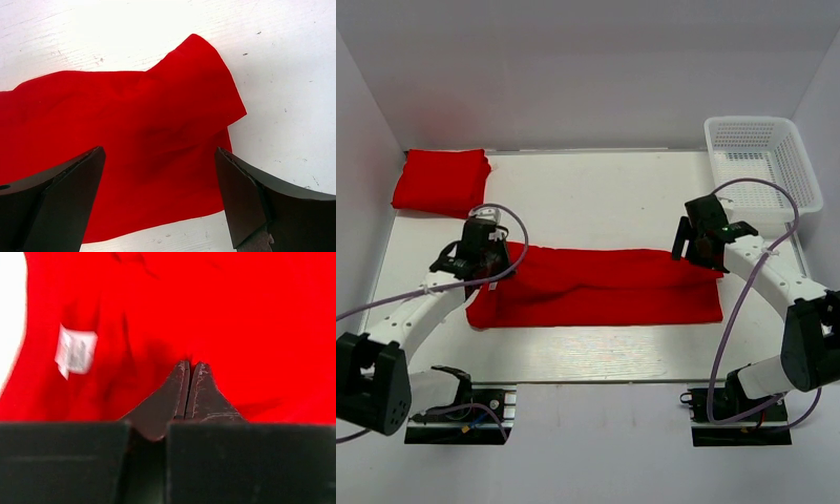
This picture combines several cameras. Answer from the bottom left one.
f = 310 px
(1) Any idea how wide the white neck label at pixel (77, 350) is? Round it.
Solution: Around 2 cm
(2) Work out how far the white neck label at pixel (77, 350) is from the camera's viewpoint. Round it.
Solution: Around 19 cm
